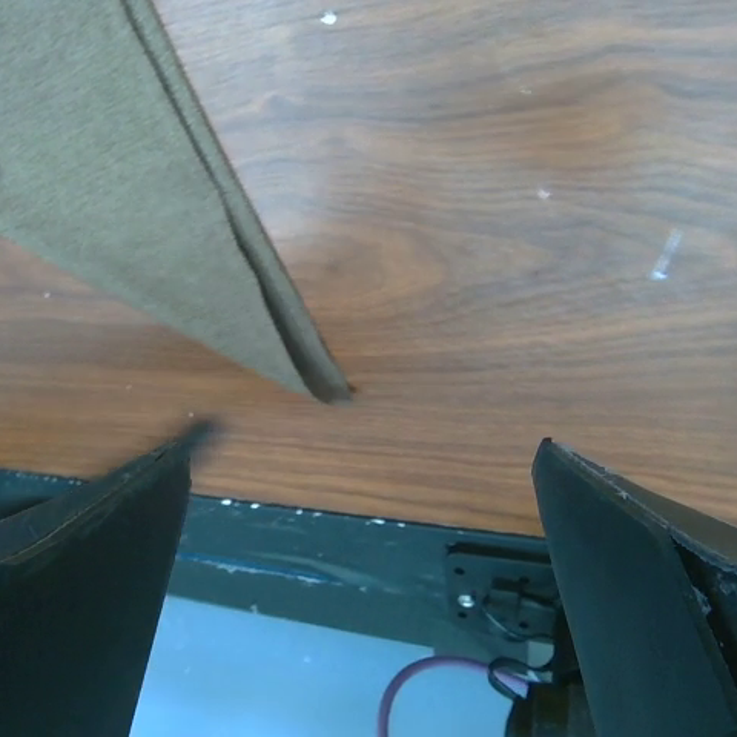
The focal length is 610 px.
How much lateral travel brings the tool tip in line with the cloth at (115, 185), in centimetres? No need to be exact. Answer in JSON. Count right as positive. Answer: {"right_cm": -14}
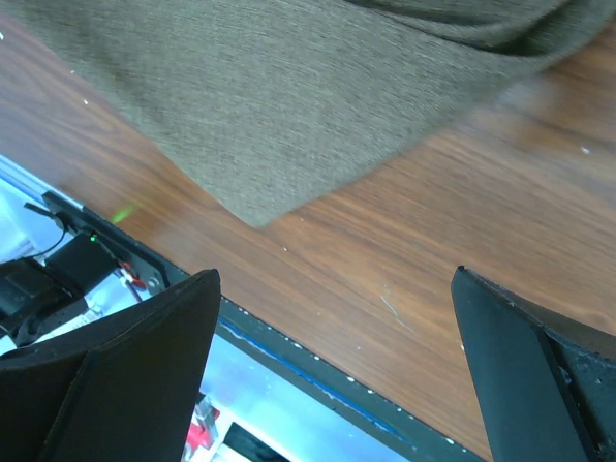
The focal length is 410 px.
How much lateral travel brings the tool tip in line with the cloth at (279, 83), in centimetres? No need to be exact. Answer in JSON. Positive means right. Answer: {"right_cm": -3}
